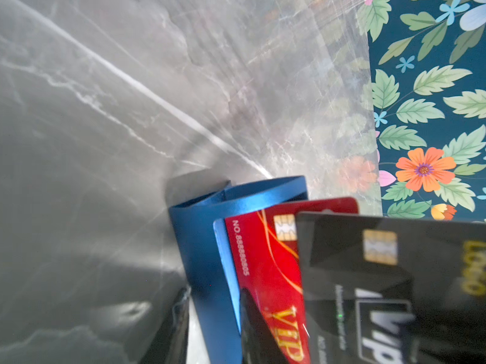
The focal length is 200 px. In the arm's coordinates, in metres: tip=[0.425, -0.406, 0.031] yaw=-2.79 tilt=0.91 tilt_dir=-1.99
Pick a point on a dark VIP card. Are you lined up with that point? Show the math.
Dark VIP card: at (399, 279)
Spot straight below the gripper: (217, 297)
Error right in the picture ≈ 0.019 m
Error up in the picture ≈ 0.017 m
Picture right, in the arm's axes = (cos(yaw), sin(yaw)) = (cos(-2.79), sin(-2.79)) = (-0.939, -0.344)
Picture up, in the arm's axes = (-sin(yaw), cos(yaw)) = (0.344, -0.939)
Move = error right × picture right + error up × picture up = 0.019 × (-0.939, -0.344) + 0.017 × (0.344, -0.939) = (-0.012, -0.022) m
Target = tip + move = (0.425, -0.406) + (-0.012, -0.022) = (0.413, -0.428) m
Distance to move = √((-0.012)² + (-0.022)²) = 0.025 m
Lined up (within 0.02 m)? 0.025 ≥ 0.02, so no
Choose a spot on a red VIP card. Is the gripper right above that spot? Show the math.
Red VIP card: at (261, 231)
Spot straight below the gripper: (217, 297)
Error right in the picture ≈ 0.003 m
Error up in the picture ≈ 0.030 m
Picture right, in the arm's axes = (cos(yaw), sin(yaw)) = (cos(-2.79), sin(-2.79)) = (-0.939, -0.344)
Picture up, in the arm's axes = (-sin(yaw), cos(yaw)) = (0.344, -0.939)
Move = error right × picture right + error up × picture up = 0.003 × (-0.939, -0.344) + 0.030 × (0.344, -0.939) = (0.008, -0.029) m
Target = tip + move = (0.425, -0.406) + (0.008, -0.029) = (0.433, -0.435) m
Distance to move = √(0.008² + (-0.029)²) = 0.030 m
Lined up (within 0.02 m)? 0.030 ≥ 0.02, so no
